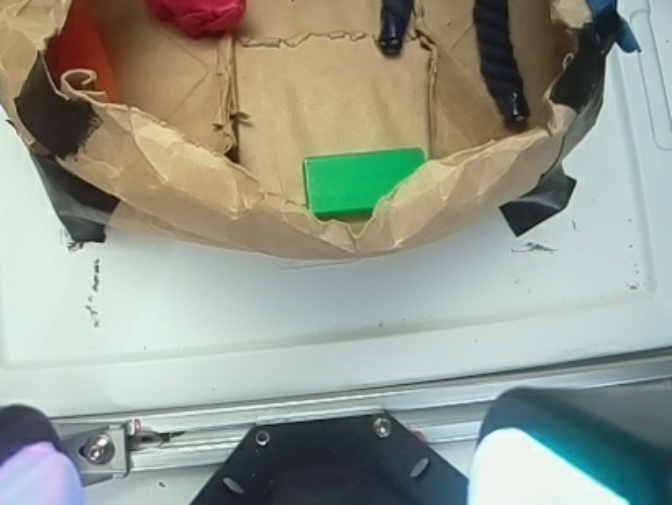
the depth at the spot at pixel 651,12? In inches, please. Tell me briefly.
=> Relative to the camera, the spot at pixel 651,12 sits at a depth of 12.8 inches.
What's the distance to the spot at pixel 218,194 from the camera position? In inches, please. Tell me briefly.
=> Measured from the camera, the spot at pixel 218,194 is 6.4 inches away.
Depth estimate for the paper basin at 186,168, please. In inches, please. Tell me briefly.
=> The camera sees the paper basin at 186,168 at a depth of 6.4 inches.
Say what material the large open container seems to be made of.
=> Crumpled brown paper
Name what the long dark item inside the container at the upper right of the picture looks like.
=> A dark blue twisted rope
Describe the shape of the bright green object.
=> It is a rectangular block.
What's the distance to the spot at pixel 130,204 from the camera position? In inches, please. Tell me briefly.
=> The range from the camera to the spot at pixel 130,204 is 7.1 inches.
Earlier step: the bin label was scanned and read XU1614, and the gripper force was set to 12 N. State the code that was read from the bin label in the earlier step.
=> The bin label read XU1614.
